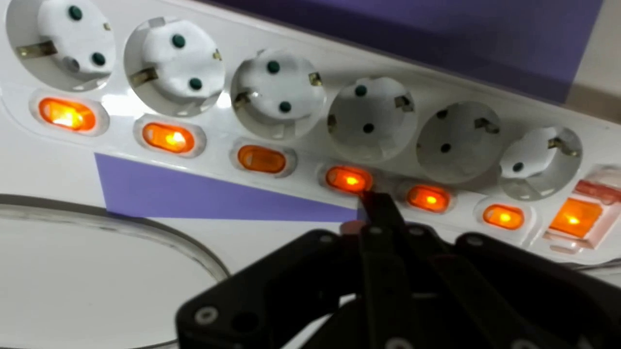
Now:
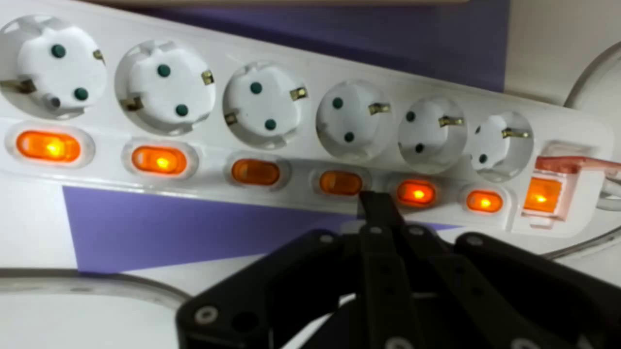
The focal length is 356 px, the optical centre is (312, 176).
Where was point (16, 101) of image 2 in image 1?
[34, 69]
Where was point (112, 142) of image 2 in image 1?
[124, 116]
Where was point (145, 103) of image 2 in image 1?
[160, 73]
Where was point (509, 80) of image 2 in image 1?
[583, 75]
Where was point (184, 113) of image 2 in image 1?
[198, 87]
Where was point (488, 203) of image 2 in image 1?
[508, 219]
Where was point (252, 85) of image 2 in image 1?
[269, 64]
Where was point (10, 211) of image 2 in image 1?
[48, 153]
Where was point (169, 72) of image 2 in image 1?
[184, 43]
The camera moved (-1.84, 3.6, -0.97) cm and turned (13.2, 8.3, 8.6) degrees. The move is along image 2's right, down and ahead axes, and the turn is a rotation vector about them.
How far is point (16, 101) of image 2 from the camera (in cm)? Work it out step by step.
Same point in image 1: (34, 69)
Lens distortion: small
Without the rotation = (34, 69) rotated by (-13.2, -8.3, -8.6) degrees = (-58, 196)
Shift in y = 196 - 101 = 95 px
Pixels from centre = 196 - 176 = 20 px
Depth = (focal length * move down - pixels from centre * move ahead) / shift = (356 * 3.6 - 20 * (-0.97)) / 95 = (1281.6 - (-19.4)) / 95 = 1301 / 95 = 13.7 cm
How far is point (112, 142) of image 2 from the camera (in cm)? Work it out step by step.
Same point in image 1: (124, 116)
Lens distortion: small
Without the rotation = (124, 116) rotated by (-13.2, -8.3, -8.6) degrees = (52, 232)
Shift in y = 232 - 142 = 90 px
Pixels from centre = 232 - 176 = 56 px
Depth = (focal length * move down - pixels from centre * move ahead) / shift = (356 * 3.6 - 56 * (-0.97)) / 90 = (1281.6 - (-54.32)) / 90 = 1335.92 / 90 = 14.8 cm
